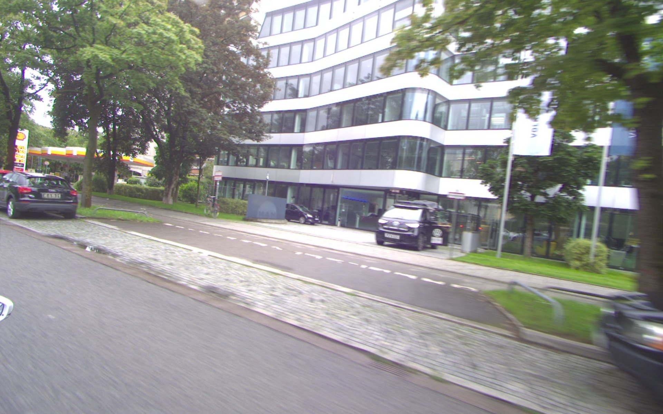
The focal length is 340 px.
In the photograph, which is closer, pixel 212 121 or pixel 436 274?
pixel 436 274

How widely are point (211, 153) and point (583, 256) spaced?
21.6 m

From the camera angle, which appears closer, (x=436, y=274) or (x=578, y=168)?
(x=436, y=274)

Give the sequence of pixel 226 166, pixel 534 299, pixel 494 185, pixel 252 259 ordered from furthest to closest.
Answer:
pixel 226 166, pixel 494 185, pixel 252 259, pixel 534 299

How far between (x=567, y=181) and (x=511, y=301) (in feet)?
45.2

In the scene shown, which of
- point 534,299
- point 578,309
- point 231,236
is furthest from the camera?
point 231,236

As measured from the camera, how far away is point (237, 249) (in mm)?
9705

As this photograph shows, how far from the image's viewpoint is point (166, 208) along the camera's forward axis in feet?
66.9

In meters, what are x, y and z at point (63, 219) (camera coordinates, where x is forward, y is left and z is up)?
(12.15, 9.63, -0.13)

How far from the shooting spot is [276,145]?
32.6 meters

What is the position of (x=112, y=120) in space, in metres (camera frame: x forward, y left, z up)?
(26.11, 16.94, 7.07)

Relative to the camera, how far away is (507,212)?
1815 centimetres

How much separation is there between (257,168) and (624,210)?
92.4ft

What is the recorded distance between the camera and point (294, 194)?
32.6 m

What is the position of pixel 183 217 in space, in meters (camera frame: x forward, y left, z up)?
(16.41, 7.22, -0.07)

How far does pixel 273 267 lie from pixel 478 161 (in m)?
19.6

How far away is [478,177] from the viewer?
23140 millimetres

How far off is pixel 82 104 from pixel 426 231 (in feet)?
88.4

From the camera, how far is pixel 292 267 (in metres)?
8.32

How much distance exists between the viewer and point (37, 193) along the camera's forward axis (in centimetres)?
1120

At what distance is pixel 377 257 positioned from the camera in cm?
1061

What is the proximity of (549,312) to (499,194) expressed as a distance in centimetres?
1403

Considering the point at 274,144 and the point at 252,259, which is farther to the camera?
the point at 274,144
